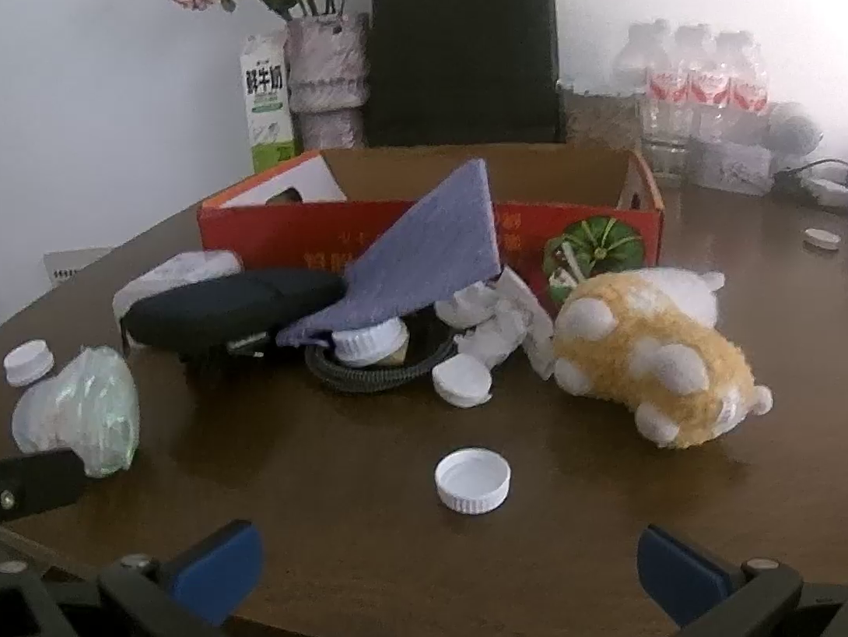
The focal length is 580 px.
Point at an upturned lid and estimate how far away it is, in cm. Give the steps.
Position in the image: (473, 480)
Opposite edges: (434, 481), (509, 481)
Apparent size = 509 − 434 = 75 px
True size ≈ 3.1 cm
Distance = focal length × true size ÷ apparent size = 580 × 3.1 ÷ 75 = 24.0 cm
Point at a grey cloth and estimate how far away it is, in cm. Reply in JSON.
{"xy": [427, 260], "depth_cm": 31.8}
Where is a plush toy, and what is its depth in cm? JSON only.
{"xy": [652, 357], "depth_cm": 24.1}
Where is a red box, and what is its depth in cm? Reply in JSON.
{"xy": [264, 233], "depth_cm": 39.8}
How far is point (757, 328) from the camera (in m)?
0.35
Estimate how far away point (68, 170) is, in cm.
105.7
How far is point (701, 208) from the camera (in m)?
0.60
